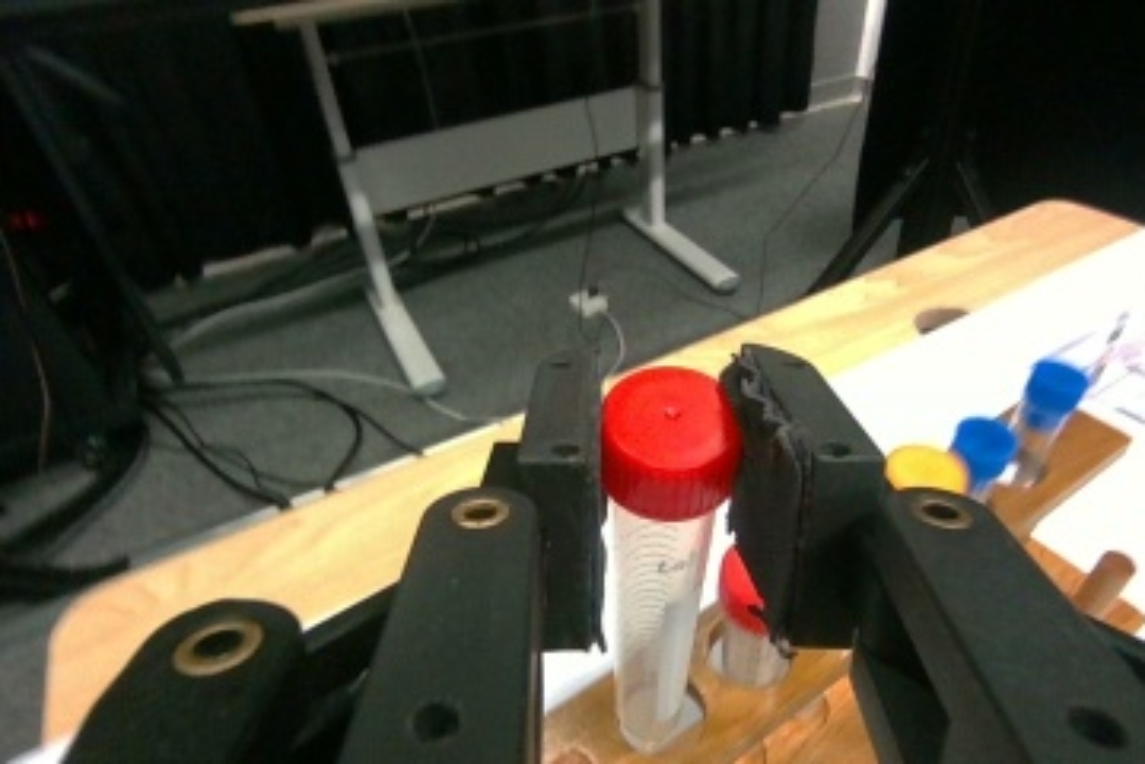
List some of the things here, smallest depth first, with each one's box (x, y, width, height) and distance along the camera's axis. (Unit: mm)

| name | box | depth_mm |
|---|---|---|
| blue-capped tube | [951, 417, 67, 83] | 194 |
| blue-capped tube | [1008, 360, 83, 127] | 211 |
| wooden tube rack | [544, 411, 601, 353] | 241 |
| grey metal table frame | [232, 0, 509, 395] | 1422 |

